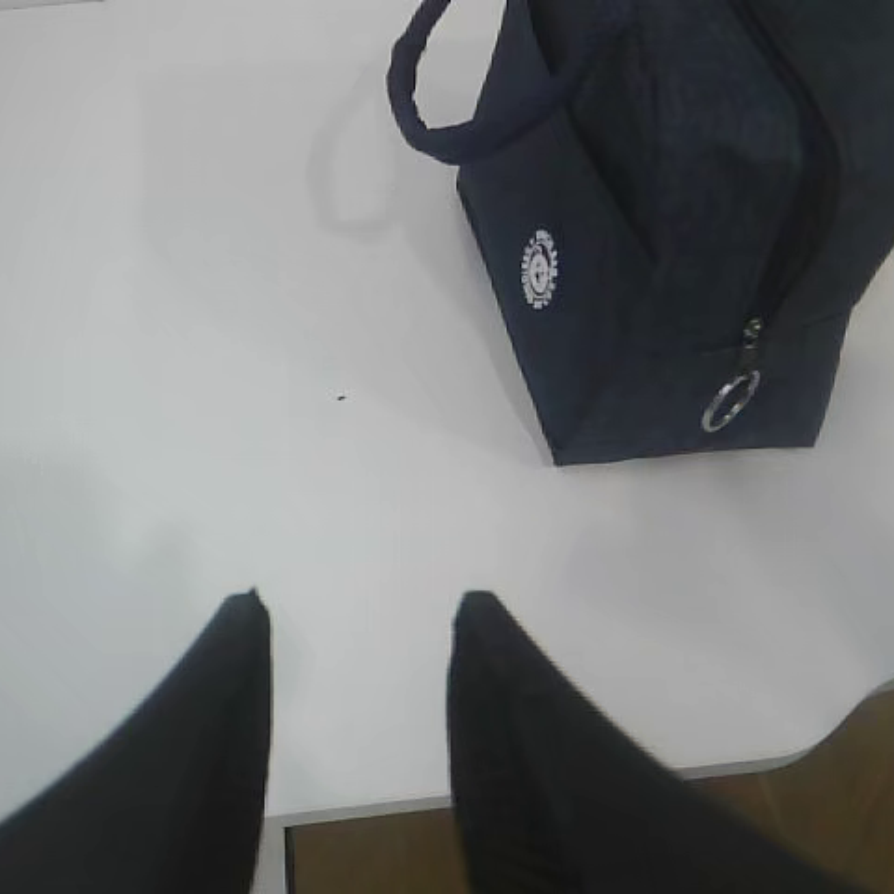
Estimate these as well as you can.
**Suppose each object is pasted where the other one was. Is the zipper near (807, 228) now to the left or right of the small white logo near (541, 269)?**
left

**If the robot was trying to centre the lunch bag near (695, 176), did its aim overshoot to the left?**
yes

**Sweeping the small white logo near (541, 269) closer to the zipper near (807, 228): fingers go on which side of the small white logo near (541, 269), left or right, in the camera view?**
left

